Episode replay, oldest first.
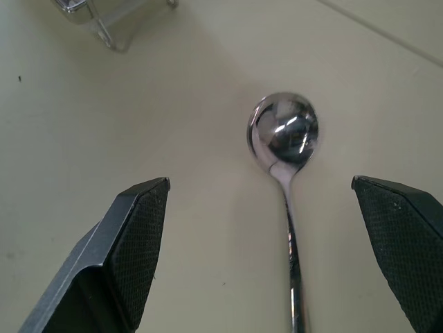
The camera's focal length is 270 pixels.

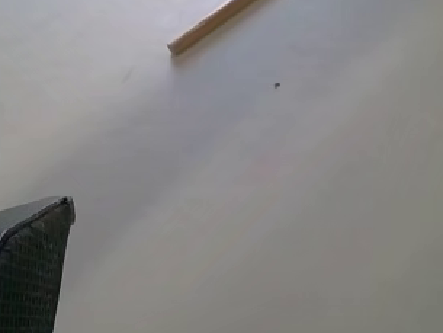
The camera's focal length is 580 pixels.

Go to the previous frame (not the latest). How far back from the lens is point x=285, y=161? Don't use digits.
fifteen centimetres

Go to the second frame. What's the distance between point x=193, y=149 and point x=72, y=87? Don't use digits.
eleven centimetres

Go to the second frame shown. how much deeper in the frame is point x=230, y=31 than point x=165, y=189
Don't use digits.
seven centimetres

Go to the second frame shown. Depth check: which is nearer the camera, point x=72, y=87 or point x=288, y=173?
point x=288, y=173

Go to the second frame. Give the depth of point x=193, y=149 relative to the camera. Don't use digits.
thirty centimetres

